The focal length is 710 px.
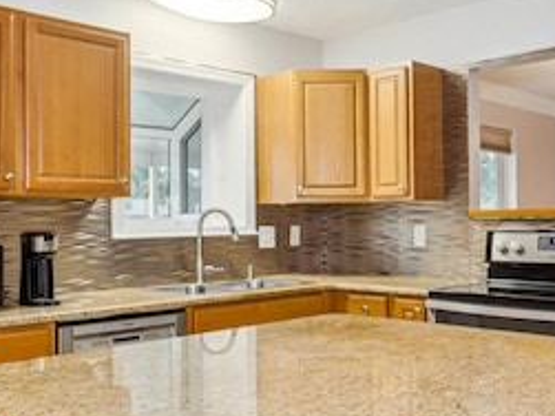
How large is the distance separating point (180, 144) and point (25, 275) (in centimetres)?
136

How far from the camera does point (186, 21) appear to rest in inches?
153

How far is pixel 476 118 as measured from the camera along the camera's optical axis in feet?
12.7

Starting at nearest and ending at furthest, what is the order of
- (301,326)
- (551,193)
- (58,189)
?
(301,326)
(58,189)
(551,193)

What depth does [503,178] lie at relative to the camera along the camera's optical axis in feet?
12.3

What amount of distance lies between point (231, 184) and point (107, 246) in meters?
0.94

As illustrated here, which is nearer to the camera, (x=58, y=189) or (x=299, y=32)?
(x=58, y=189)

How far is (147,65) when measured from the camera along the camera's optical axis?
3718 millimetres

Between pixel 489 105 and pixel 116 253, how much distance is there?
2.14 m

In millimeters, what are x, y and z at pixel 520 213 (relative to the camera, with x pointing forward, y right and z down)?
(3592, 1246, 28)

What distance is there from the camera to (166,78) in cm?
392

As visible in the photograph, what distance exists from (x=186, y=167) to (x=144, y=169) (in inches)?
13.3

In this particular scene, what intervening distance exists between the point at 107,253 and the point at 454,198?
1.92 m

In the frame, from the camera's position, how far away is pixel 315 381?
136 centimetres

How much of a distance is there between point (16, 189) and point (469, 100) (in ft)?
7.86

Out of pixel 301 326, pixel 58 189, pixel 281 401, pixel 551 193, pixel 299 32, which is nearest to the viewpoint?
pixel 281 401

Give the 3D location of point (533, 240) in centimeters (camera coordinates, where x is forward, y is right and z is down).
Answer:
(351, 129, 16)

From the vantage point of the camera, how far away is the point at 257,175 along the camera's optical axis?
13.6 ft

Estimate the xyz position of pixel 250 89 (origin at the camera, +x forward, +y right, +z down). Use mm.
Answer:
(4175, -155, -698)

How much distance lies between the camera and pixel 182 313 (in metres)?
3.07

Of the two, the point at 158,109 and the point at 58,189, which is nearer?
the point at 58,189

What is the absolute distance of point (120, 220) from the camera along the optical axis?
141 inches

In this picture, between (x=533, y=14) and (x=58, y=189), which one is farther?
(x=533, y=14)
